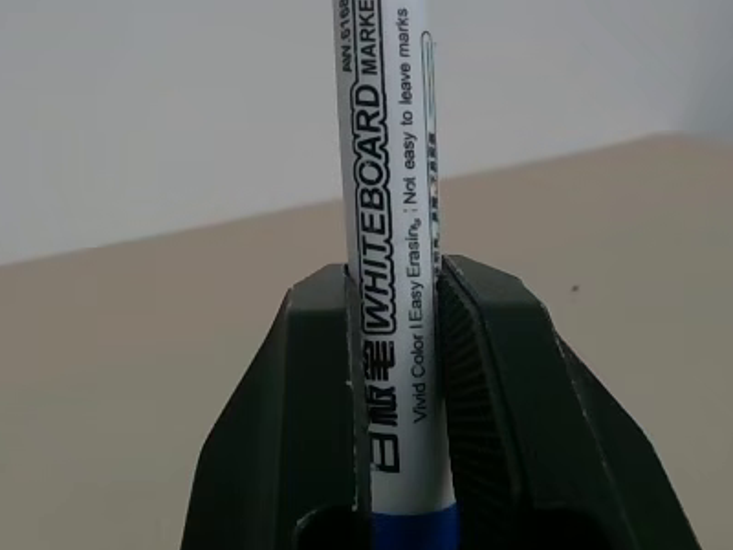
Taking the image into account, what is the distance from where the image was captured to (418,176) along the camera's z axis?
91 millimetres

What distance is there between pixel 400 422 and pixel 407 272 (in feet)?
0.062

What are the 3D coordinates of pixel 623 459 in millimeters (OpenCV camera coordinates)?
(22, 16, 65)

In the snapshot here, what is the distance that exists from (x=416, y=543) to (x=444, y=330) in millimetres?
27

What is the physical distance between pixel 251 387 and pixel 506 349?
25 millimetres

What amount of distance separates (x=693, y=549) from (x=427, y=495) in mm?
38

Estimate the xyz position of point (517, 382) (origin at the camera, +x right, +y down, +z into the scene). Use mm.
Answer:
(14, 10, 69)

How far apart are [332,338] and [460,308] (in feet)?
0.054

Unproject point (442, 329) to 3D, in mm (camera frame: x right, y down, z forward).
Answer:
(9, 7, 92)

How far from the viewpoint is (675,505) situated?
64 mm

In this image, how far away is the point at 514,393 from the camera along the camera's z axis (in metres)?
0.068

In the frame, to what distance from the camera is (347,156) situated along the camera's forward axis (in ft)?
0.301

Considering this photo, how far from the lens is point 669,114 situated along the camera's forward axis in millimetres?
913

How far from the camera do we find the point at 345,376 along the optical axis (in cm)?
6.8

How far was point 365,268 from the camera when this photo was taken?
0.092m

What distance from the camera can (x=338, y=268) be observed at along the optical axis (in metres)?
0.094

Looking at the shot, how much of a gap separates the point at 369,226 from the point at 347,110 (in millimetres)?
15

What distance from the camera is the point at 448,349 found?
8.8 centimetres
